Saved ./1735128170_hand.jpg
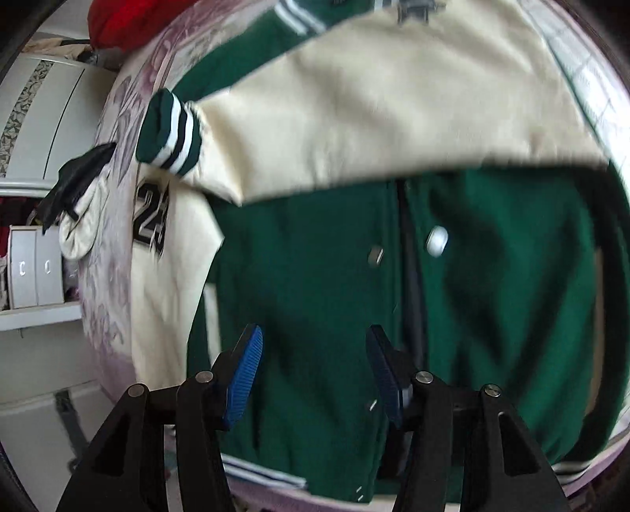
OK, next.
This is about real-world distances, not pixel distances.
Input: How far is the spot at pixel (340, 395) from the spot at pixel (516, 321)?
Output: Just about 6.1 inches.
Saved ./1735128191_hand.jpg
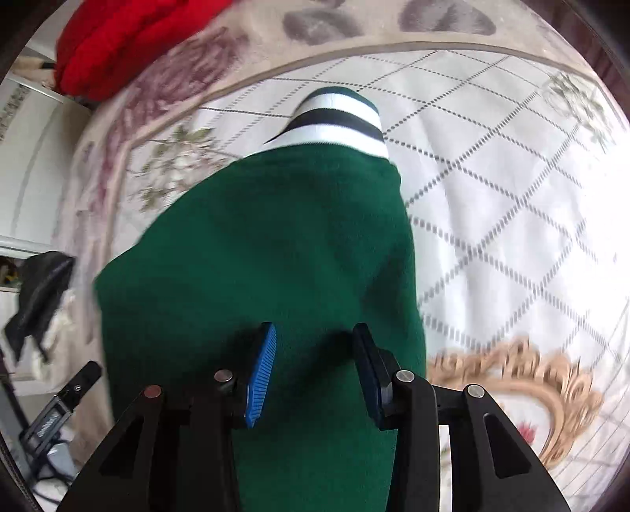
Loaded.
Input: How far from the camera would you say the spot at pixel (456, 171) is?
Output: Roughly 6.4 inches.
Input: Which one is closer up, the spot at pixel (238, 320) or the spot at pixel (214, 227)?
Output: The spot at pixel (238, 320).
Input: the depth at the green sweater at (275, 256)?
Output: It's about 5.1 inches away.
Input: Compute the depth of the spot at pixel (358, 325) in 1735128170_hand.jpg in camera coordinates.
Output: 7.0 inches, roughly.
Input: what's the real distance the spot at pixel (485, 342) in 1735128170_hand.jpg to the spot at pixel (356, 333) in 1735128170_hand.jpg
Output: Roughly 4.2 inches.
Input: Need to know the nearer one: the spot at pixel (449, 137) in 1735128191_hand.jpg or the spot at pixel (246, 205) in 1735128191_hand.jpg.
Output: The spot at pixel (246, 205) in 1735128191_hand.jpg is in front.
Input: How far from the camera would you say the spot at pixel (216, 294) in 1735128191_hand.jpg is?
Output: It's 4.8 inches away.
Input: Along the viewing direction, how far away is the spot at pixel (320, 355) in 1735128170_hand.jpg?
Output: That's 7.3 inches.
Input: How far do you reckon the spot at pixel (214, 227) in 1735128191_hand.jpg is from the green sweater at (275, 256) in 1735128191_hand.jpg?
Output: Around 1.7 inches.
